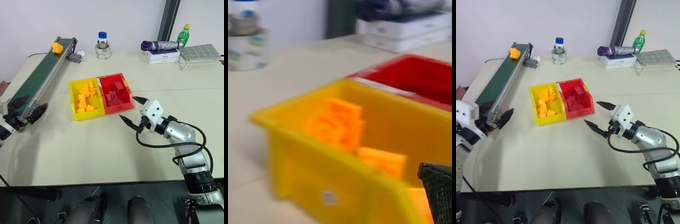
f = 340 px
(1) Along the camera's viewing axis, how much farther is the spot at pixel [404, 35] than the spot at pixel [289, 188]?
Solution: 16.2 inches
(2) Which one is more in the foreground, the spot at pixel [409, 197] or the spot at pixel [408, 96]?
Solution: the spot at pixel [409, 197]
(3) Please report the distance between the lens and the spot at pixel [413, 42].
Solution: 28.1 inches
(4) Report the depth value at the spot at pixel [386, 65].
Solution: 15.3 inches
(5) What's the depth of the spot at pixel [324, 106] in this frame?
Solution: 12.6 inches
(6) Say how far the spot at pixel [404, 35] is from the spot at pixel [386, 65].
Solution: 12.7 inches
